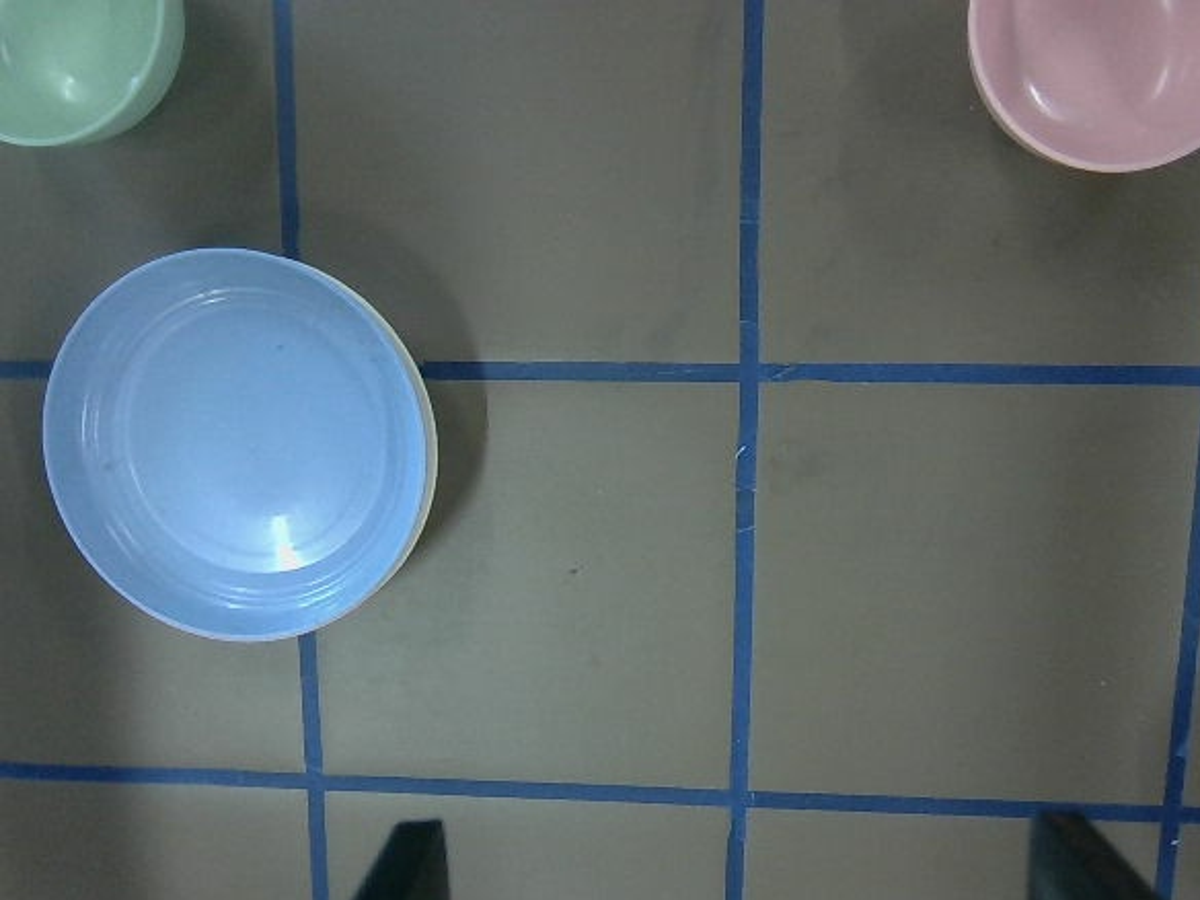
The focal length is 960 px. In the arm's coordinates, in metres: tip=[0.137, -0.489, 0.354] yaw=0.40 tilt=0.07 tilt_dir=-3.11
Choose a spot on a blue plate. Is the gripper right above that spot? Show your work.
Blue plate: pixel (239, 436)
Where the gripper would land: (732, 541)
Gap right in the image ≈ -0.268 m
Gap up in the image ≈ 0.064 m
Image right, in the arm's axes = (cos(yaw), sin(yaw)) = (cos(0.40), sin(0.40)) = (0.921, 0.389)
Image up, in the arm's axes = (-sin(yaw), cos(yaw)) = (-0.389, 0.921)
Move = gap right × image right + gap up × image up = -0.268 × (0.921, 0.389) + 0.064 × (-0.389, 0.921) = (-0.272, -0.045) m
Goal = tip + move = (0.137, -0.489) + (-0.272, -0.045) = (-0.135, -0.534) m
Distance to move = √((-0.272)² + (-0.045)²) = 0.276 m
Lined up (within 0.02 m)? 0.276 ≥ 0.02, so no
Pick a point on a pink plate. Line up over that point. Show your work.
Pink plate: pixel (1098, 83)
Where the gripper would land: (732, 541)
Gap right in the image ≈ 0.183 m
Gap up in the image ≈ 0.227 m
Image right, in the arm's axes = (cos(yaw), sin(yaw)) = (cos(0.40), sin(0.40)) = (0.921, 0.389)
Image up, in the arm's axes = (-sin(yaw), cos(yaw)) = (-0.389, 0.921)
Move = gap right × image right + gap up × image up = 0.183 × (0.921, 0.389) + 0.227 × (-0.389, 0.921) = (0.080, 0.280) m
Goal = tip + move = (0.137, -0.489) + (0.080, 0.280) = (0.217, -0.209) m
Distance to move = √(0.080² + 0.280²) = 0.291 m
Lined up before moving (within 0.02 m)? 0.291 ≥ 0.02, so no
